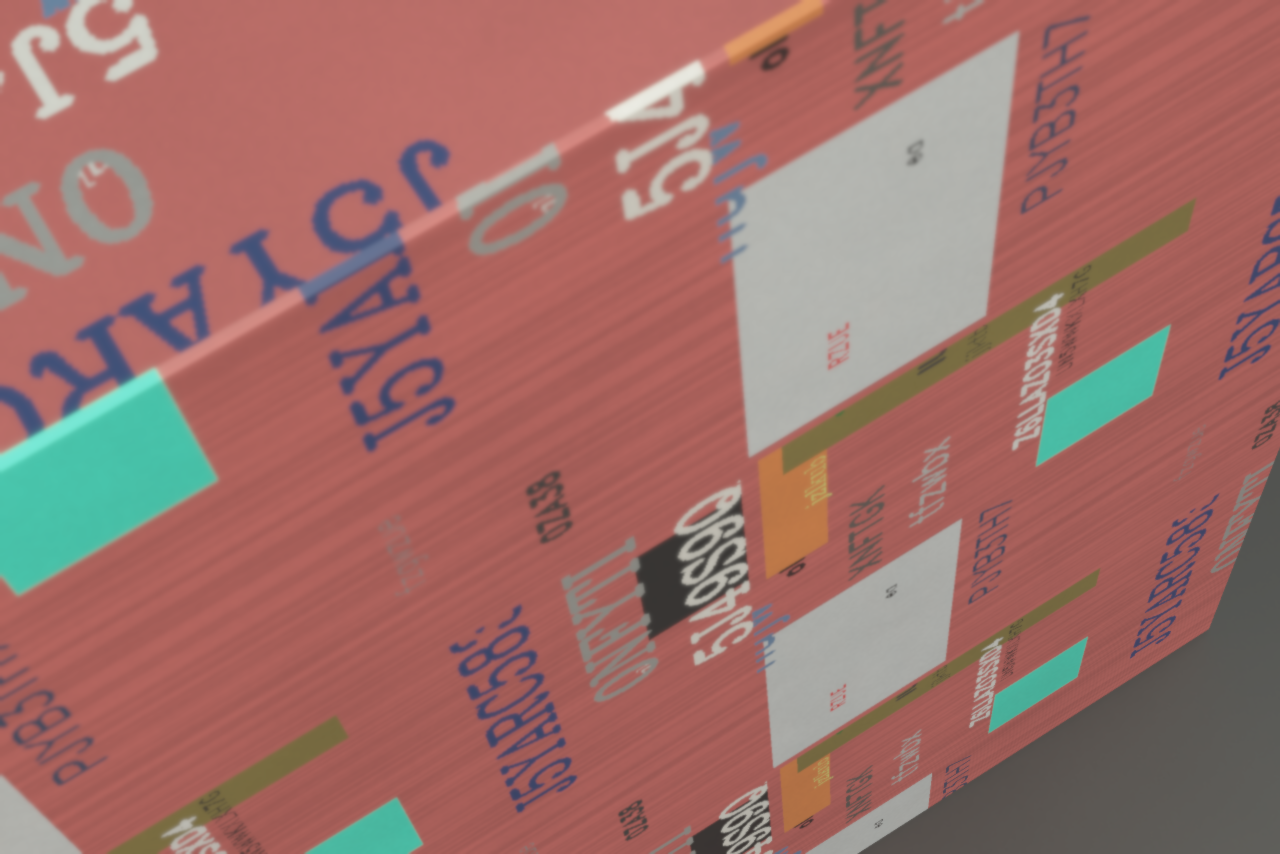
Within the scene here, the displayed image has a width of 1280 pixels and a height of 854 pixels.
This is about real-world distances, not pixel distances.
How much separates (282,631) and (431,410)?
3.3 centimetres

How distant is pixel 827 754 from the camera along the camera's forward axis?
38.3 cm

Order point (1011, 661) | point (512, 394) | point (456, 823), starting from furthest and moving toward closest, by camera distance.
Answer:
point (1011, 661) → point (456, 823) → point (512, 394)

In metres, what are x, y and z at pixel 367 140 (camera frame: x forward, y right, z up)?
(0.198, -0.022, 0.023)

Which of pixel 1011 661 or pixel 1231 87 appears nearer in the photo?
pixel 1231 87

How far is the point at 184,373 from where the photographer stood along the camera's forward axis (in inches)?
7.55

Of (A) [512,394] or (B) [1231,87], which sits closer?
(A) [512,394]

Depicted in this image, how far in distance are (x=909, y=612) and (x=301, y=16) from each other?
0.17 m

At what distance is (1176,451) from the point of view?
357mm

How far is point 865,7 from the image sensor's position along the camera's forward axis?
205 mm

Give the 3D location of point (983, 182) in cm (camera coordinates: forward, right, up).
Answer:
(24.6, 3.5, 2.5)

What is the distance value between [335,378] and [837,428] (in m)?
0.09

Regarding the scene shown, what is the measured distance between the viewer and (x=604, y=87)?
0.20 m

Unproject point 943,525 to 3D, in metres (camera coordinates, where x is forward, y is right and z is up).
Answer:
(0.325, 0.040, -0.013)

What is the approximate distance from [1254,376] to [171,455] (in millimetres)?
195

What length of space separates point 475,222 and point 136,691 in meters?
0.06

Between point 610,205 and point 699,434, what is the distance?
53mm

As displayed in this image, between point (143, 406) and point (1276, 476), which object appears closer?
point (143, 406)

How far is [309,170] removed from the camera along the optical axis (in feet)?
0.65

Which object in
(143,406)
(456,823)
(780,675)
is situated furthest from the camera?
(780,675)

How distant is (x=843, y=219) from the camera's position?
9.25 inches

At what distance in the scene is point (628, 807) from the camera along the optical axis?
13.65 inches

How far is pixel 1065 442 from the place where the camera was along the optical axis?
326 millimetres
